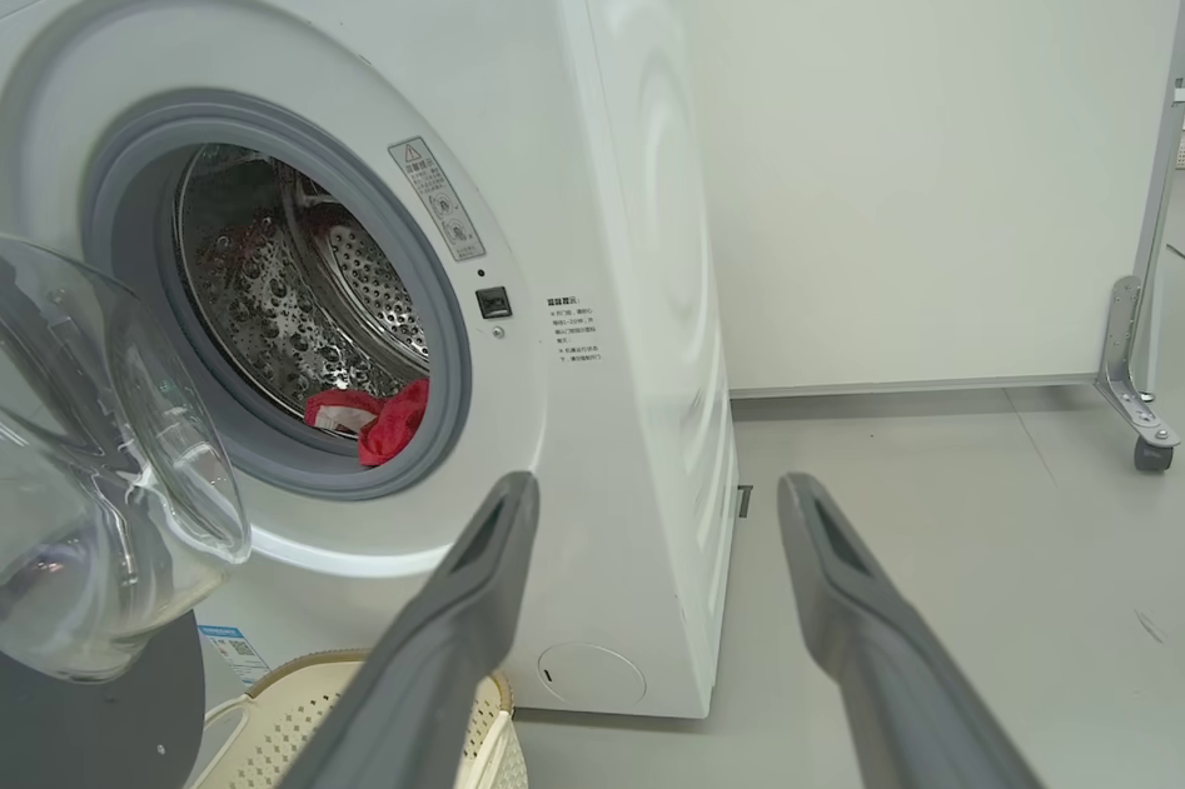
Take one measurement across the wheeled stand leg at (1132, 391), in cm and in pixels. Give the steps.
Actual span ≈ 25.3 cm
Edge pixels: (1111, 303), (1151, 470)
Span in the image = √((1151 - 1111)² + (470 - 303)²) = 172 px
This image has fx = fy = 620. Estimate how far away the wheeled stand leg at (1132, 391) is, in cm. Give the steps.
Depth = focal length · actual span / span in the image = 620 · 25.3 / 172 = 91.2 cm
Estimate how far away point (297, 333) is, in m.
0.66
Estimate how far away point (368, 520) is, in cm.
57.7
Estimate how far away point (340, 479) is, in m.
0.56
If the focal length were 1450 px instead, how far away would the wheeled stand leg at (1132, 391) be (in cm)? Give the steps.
Depth = focal length · actual span / span in the image = 1450 · 25.3 / 172 = 213.3 cm
